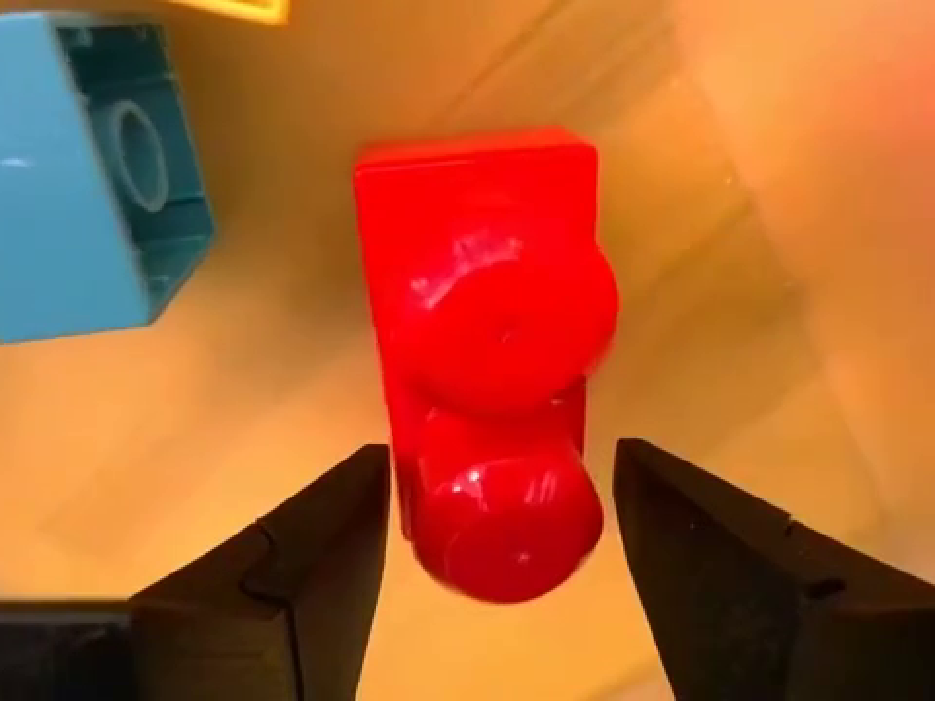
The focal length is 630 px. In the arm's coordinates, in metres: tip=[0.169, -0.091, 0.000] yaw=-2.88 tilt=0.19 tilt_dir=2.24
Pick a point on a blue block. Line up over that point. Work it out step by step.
Blue block: at (18, 108)
Spot straight below the gripper: (504, 467)
Offset right in the image: about -0.052 m
Offset up in the image: about 0.062 m
Image right, in the arm's axes = (cos(yaw), sin(yaw)) = (cos(-2.88), sin(-2.88)) = (-0.966, -0.259)
Image up, in the arm's axes = (-sin(yaw), cos(yaw)) = (0.259, -0.966)
Move = offset right * image right + offset up * image up = -0.052 * (-0.966, -0.259) + 0.062 * (0.259, -0.966) = (0.066, -0.046) m
Goal = tip + move = (0.169, -0.091) + (0.066, -0.046) = (0.235, -0.137) m
Length of the move = sqrt(0.066^2 + (-0.046)^2) = 0.080 m
Lined up before moving (within 0.02 m)? 0.080 >= 0.02, so no
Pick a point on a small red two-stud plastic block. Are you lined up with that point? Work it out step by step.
Small red two-stud plastic block: at (489, 275)
Spot straight below the gripper: (504, 467)
Offset right in the image: about -0.006 m
Offset up in the image: about 0.044 m
Image right, in the arm's axes = (cos(yaw), sin(yaw)) = (cos(-2.88), sin(-2.88)) = (-0.966, -0.259)
Image up, in the arm's axes = (-sin(yaw), cos(yaw)) = (0.259, -0.966)
Move = offset right * image right + offset up * image up = -0.006 * (-0.966, -0.259) + 0.044 * (0.259, -0.966) = (0.017, -0.041) m
Goal = tip + move = (0.169, -0.091) + (0.017, -0.041) = (0.186, -0.132) m
Length of the move = sqrt(0.017^2 + (-0.041)^2) = 0.044 m
Lined up (within 0.02 m)? 0.044 >= 0.02, so no
